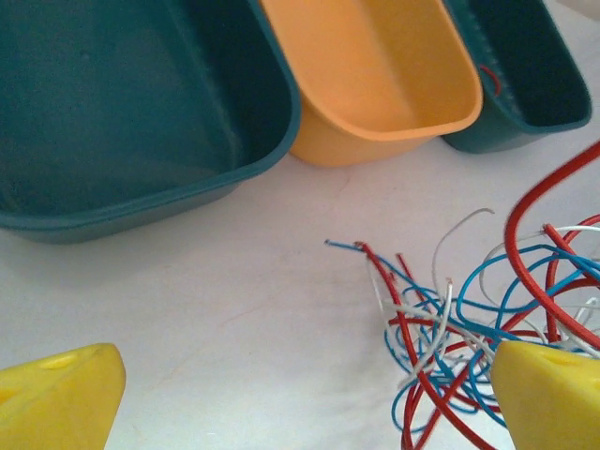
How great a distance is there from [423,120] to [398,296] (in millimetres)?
152

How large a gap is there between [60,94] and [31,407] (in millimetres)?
195

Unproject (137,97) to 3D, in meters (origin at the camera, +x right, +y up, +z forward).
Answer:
(-0.100, 0.078, 0.224)

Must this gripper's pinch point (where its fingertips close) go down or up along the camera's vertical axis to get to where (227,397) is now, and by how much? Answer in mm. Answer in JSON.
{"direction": "down", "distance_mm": 58}

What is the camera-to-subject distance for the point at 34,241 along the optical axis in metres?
0.173

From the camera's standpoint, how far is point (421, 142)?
0.260 m

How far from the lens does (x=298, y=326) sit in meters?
0.225

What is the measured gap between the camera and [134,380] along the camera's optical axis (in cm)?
18.0

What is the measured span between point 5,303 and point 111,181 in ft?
0.249

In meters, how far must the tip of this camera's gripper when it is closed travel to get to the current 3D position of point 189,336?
0.123

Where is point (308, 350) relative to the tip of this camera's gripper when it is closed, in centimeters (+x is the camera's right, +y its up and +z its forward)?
(0.3, -4.1, 13.0)

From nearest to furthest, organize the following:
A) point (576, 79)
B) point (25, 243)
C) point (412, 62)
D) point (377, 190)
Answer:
1. point (25, 243)
2. point (377, 190)
3. point (412, 62)
4. point (576, 79)

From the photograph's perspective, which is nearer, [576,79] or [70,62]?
[70,62]

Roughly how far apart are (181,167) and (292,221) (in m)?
0.078

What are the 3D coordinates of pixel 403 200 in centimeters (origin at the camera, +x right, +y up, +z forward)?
(8.3, 2.0, 29.6)

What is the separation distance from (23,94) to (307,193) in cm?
17.3

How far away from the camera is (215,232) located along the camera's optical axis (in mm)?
221

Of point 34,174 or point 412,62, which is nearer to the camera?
point 34,174

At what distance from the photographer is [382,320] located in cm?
25.2

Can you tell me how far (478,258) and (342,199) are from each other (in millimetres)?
137

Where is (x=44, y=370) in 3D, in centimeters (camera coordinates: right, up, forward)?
(-5.4, -3.1, 7.6)

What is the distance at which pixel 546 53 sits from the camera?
37.4 cm

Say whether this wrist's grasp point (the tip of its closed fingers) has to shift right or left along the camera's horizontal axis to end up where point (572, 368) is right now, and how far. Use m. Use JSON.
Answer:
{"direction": "right", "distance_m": 0.054}

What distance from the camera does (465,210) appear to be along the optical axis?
1.063 ft

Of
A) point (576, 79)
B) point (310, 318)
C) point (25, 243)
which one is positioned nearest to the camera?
point (25, 243)

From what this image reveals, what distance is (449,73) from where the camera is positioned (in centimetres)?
29.0

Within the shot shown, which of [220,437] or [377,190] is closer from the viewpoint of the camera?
[220,437]
